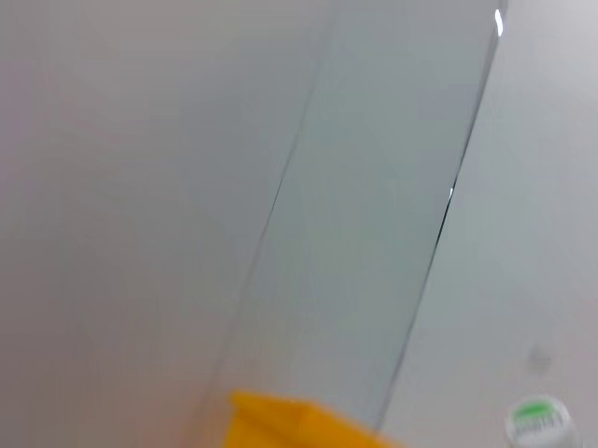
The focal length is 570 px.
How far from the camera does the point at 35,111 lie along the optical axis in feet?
1.389

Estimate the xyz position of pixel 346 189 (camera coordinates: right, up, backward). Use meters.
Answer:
(0.069, 0.047, -0.732)

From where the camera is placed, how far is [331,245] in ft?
2.383

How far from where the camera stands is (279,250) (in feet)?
2.147

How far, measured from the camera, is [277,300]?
2.181ft

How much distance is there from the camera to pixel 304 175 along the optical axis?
0.667m

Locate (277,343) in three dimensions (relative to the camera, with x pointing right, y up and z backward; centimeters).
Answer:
(-1.8, -14.1, -67.9)

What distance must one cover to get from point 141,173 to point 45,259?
0.355ft

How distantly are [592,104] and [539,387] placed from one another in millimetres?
420

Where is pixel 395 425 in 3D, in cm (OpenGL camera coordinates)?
(16.2, -31.4, -90.3)

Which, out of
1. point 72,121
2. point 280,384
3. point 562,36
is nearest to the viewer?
point 72,121

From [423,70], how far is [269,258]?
1.256 ft

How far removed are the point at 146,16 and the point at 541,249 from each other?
0.641m

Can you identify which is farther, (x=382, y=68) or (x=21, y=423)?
(x=382, y=68)

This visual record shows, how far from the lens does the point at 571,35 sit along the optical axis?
2.892 feet

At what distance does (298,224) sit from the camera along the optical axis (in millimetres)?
673

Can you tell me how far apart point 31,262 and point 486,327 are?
656 mm

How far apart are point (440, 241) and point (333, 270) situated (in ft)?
0.878

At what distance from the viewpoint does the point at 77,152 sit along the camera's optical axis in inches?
17.85

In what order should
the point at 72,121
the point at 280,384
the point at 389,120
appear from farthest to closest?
the point at 389,120 > the point at 280,384 > the point at 72,121

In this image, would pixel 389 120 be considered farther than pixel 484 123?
No

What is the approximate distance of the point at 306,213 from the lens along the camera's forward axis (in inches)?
26.77

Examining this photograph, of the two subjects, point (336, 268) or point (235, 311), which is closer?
point (235, 311)
